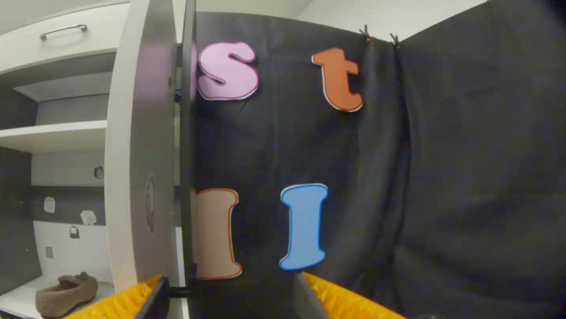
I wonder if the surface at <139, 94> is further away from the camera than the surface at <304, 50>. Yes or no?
No.
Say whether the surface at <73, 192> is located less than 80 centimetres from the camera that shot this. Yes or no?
Yes.
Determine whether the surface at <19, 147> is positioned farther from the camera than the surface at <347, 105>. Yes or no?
No.
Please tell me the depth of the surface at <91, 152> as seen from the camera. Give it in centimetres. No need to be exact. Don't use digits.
Fifty-five centimetres.
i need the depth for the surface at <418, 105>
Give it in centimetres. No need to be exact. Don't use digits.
Eighty-eight centimetres.
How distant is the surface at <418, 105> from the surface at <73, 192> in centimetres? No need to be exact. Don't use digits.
One hundred twenty-two centimetres.
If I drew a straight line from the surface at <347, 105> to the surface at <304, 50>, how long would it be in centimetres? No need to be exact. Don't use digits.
Twenty-seven centimetres.
